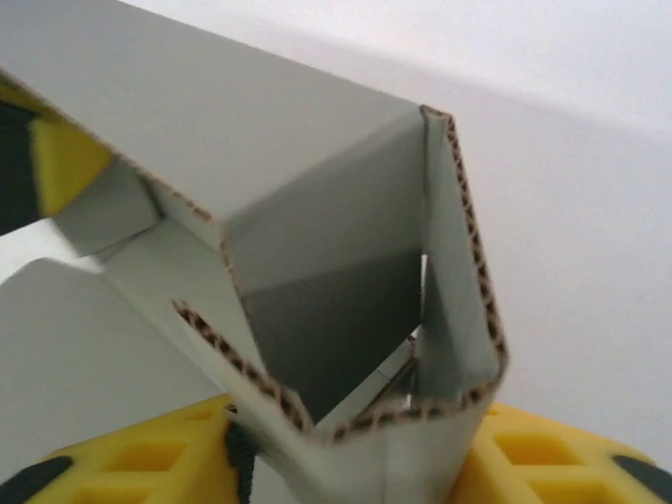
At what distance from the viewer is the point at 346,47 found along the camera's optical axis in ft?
0.808

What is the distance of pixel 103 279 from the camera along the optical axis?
0.224 metres

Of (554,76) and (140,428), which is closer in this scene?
(140,428)

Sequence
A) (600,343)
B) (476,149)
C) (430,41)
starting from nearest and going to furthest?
(600,343)
(476,149)
(430,41)

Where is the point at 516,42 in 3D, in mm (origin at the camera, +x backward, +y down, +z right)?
(-218, -109, 94)

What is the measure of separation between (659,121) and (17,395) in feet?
1.085

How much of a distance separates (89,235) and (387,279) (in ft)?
0.508

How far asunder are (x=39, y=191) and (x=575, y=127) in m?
0.218

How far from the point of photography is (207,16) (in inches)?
11.34

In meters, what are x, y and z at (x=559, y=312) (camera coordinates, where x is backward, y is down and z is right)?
(-0.168, 0.024, 0.089)

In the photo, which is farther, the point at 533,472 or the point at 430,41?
the point at 430,41

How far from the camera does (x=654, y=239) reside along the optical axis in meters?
0.168

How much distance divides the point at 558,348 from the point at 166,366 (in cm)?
17.0

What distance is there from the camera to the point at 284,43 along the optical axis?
0.853 ft

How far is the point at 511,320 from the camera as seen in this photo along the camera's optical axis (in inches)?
6.74

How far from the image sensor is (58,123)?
0.428 ft

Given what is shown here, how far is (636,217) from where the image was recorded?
0.566 feet

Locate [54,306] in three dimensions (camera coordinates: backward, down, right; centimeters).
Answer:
(-22.6, 2.9, -15.2)

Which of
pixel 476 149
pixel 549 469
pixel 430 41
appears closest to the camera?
pixel 549 469

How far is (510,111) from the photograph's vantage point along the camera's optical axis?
205 mm

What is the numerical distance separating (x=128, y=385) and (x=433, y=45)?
23.5cm

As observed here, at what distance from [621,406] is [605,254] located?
2.31 inches
